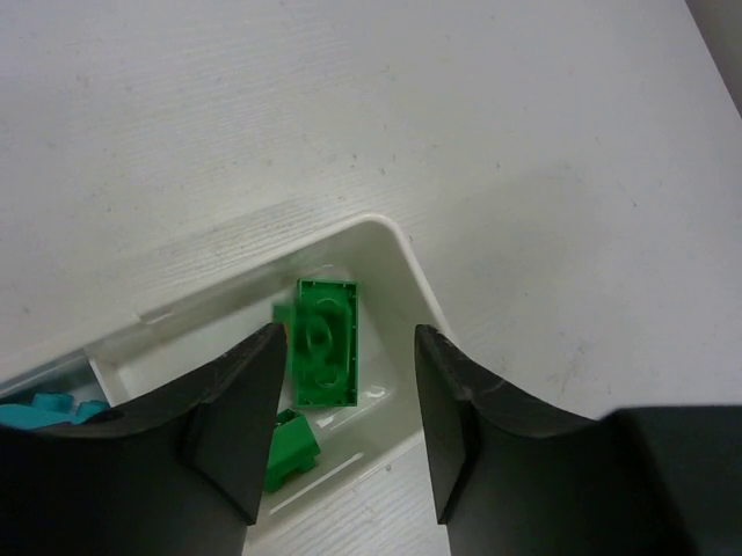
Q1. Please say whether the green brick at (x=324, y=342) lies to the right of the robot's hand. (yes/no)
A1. No

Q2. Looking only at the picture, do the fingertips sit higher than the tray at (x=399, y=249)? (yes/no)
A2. No

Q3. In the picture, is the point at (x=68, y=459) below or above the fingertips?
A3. Below

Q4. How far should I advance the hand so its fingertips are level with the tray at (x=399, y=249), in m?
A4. Approximately 0.058 metres

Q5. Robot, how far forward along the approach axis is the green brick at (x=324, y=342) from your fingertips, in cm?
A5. Approximately 3.9 centimetres

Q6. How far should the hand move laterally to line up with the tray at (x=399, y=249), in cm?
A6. 1.8 centimetres right

